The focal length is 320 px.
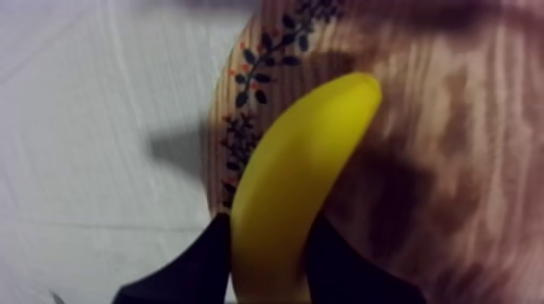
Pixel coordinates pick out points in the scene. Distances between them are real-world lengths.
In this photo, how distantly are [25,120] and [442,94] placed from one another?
333mm

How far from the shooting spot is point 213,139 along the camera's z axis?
0.547 ft

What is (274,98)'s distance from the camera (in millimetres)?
151

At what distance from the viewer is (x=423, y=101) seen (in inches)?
5.47

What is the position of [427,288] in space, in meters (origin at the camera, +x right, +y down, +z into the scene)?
(0.097, 0.089, 0.177)

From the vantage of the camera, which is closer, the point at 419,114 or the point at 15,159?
the point at 419,114

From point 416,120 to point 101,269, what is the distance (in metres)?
0.307

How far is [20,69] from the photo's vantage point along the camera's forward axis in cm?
20.7

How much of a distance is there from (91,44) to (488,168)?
257 millimetres

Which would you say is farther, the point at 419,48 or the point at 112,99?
the point at 112,99

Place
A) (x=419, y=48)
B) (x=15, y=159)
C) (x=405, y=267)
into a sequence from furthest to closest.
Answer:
(x=15, y=159) > (x=405, y=267) > (x=419, y=48)

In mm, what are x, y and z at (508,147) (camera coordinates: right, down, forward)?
(120, -3, 134)

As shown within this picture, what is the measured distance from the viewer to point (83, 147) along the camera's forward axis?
0.693ft

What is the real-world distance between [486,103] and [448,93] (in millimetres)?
22

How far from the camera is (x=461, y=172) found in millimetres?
146

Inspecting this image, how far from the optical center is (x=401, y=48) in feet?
0.430

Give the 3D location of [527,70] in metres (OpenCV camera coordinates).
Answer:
(0.122, -0.041, 0.117)

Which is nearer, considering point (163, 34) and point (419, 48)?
point (419, 48)

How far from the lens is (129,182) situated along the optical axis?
20.9 centimetres

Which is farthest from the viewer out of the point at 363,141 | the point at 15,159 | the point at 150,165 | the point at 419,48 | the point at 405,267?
the point at 15,159

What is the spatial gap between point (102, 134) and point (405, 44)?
0.663ft

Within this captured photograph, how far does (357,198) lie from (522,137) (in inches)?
3.90

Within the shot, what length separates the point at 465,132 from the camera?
0.138 metres
